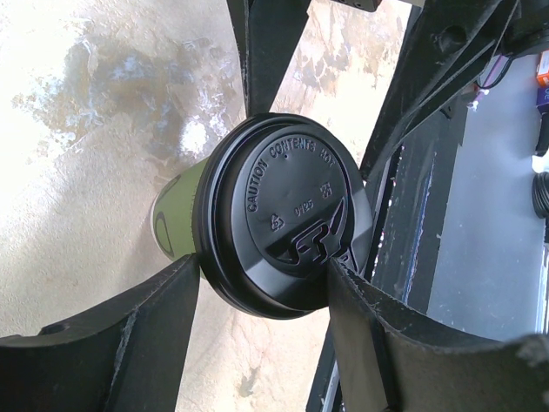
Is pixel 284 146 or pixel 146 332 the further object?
pixel 284 146

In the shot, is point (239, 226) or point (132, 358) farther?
point (239, 226)

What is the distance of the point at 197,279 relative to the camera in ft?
0.470

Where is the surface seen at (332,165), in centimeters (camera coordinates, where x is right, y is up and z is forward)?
(2.6, 1.8, 15.1)

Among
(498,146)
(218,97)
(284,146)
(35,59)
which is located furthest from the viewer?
(498,146)

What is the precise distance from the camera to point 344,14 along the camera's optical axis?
350 millimetres

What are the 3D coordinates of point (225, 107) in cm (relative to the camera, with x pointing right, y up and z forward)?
(-3.7, 7.5, 25.9)

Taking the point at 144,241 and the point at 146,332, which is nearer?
the point at 146,332

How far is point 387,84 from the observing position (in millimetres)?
389

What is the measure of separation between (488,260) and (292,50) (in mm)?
486

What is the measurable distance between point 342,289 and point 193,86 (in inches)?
7.53

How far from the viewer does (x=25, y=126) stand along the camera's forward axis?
7.24 inches

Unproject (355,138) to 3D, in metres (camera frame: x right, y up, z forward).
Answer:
(0.084, 0.070, 0.351)

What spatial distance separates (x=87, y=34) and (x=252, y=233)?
0.172 metres

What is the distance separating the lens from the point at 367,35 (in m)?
0.372

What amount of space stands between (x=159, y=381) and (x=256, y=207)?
0.064m

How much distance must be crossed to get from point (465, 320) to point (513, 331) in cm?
18.7

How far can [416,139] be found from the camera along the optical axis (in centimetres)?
41.1

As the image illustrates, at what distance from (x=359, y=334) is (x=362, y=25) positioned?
0.368 metres

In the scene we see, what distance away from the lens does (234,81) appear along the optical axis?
26.5cm

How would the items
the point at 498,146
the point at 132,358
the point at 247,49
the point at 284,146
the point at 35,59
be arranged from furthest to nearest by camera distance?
the point at 498,146 > the point at 35,59 > the point at 247,49 > the point at 284,146 > the point at 132,358

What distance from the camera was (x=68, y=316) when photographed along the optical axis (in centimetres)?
19.1

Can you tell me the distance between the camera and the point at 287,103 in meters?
0.296
